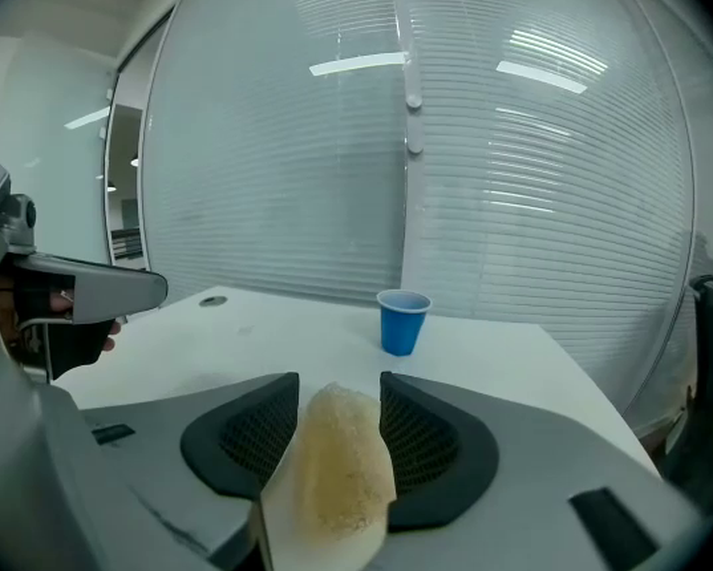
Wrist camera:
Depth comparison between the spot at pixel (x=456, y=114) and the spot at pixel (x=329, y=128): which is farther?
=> Seen from the camera, of the spot at pixel (x=456, y=114) and the spot at pixel (x=329, y=128) the further one is the spot at pixel (x=329, y=128).
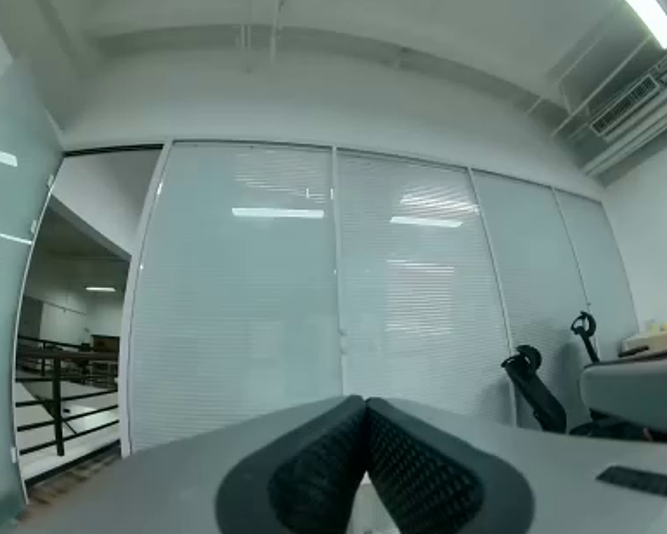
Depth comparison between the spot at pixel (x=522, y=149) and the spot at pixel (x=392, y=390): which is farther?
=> Seen from the camera, of the spot at pixel (x=522, y=149) and the spot at pixel (x=392, y=390) the further one is the spot at pixel (x=522, y=149).
